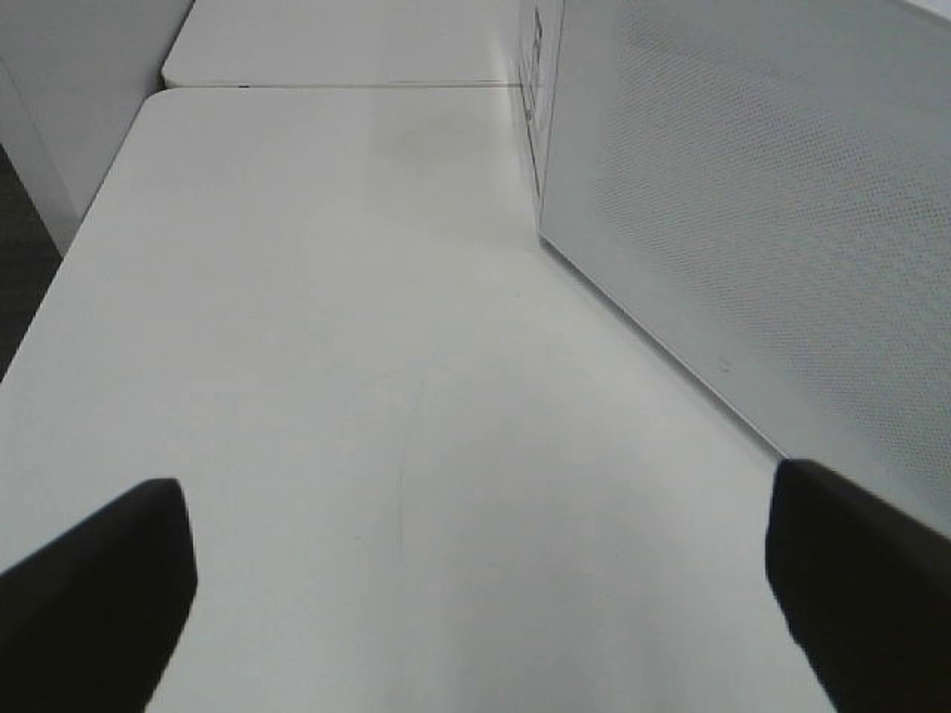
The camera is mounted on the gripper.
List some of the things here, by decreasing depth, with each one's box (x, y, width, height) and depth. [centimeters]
- gray partition panel: [0, 0, 192, 253], 56.2 cm
- gray partition panel: [541, 0, 410, 533], 35.2 cm

